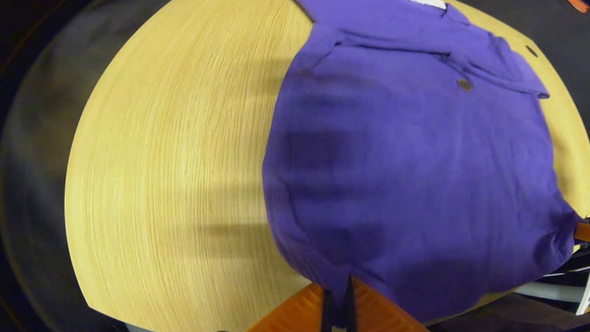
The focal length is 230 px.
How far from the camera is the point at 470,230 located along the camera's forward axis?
0.621 feet

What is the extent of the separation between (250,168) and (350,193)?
0.327 ft

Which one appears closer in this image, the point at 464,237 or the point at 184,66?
the point at 464,237

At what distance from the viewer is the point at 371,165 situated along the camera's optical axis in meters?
0.208

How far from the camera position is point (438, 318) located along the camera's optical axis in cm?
16.2

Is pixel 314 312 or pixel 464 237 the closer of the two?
pixel 314 312

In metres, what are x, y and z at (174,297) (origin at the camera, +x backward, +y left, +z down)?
(-0.190, 0.148, 0.157)

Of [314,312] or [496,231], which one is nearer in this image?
[314,312]

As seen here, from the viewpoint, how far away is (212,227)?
0.207 meters

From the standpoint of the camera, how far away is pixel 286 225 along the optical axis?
198 mm

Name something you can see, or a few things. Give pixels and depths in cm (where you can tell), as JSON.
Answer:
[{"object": "round wooden table", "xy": [169, 166], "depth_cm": 22.6}, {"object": "collar", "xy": [411, 9]}]

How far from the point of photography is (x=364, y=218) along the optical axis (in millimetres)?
197

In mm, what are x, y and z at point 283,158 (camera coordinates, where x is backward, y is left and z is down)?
(-218, 11, -8)

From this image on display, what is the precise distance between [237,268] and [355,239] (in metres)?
0.120

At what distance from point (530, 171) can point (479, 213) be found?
0.449ft

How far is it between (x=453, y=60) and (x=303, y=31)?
0.737 feet

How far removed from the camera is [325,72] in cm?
24.1

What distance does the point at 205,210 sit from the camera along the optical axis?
21.1 centimetres
